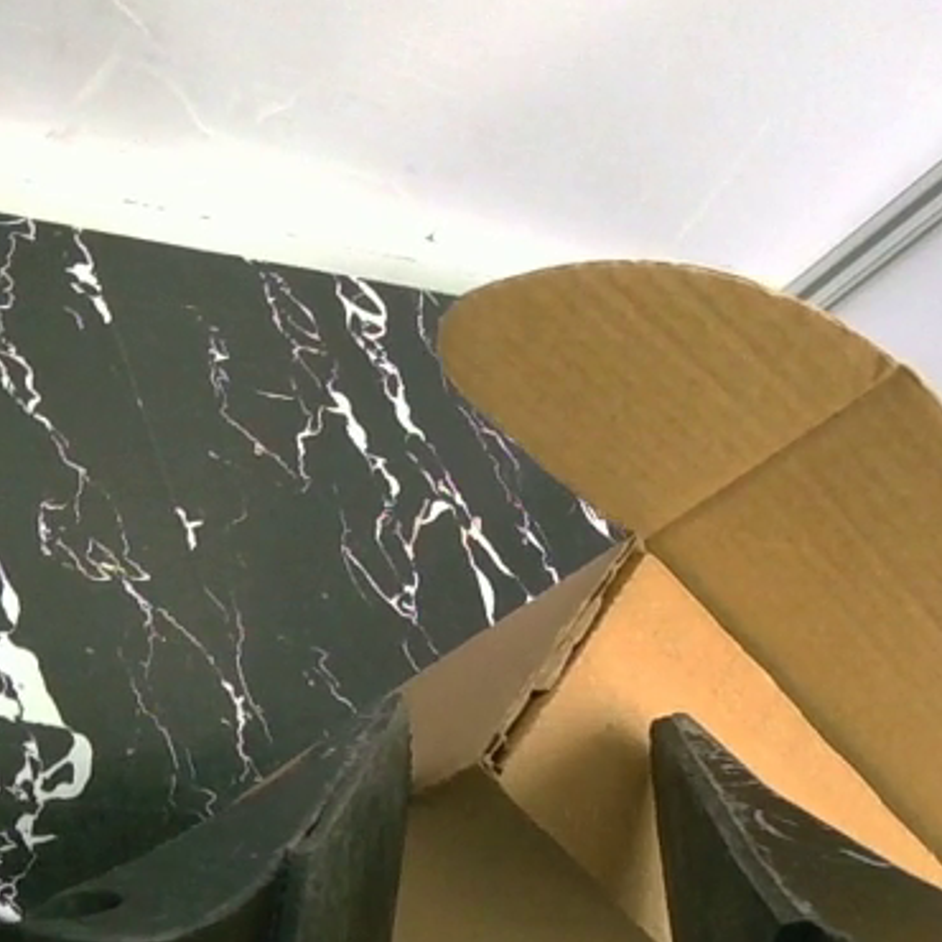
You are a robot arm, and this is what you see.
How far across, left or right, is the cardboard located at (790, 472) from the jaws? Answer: Right by 3.9 cm
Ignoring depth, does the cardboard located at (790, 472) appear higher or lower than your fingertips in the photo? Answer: Higher
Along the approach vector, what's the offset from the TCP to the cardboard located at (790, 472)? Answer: Approx. 3.4 cm
